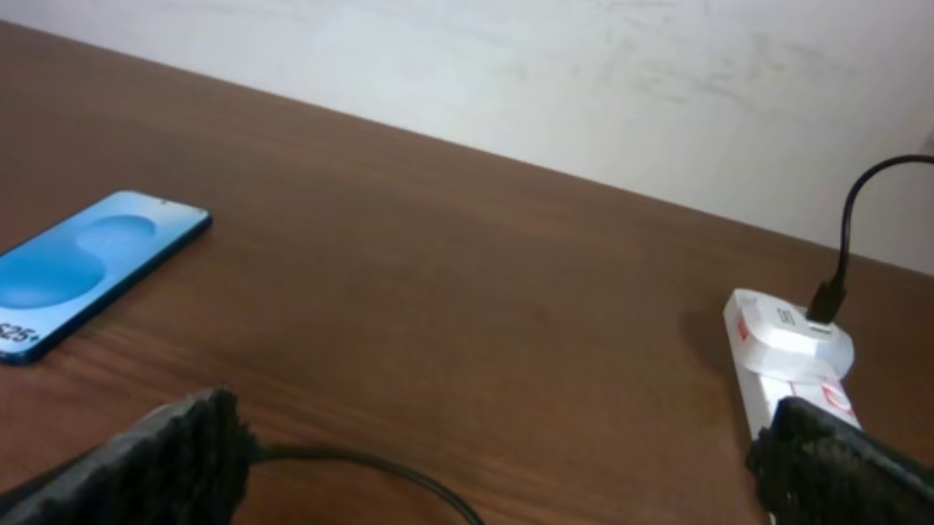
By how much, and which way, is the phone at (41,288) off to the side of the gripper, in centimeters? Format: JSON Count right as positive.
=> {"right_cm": -26.3}
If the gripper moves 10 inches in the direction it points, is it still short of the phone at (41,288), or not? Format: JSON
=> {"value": false}
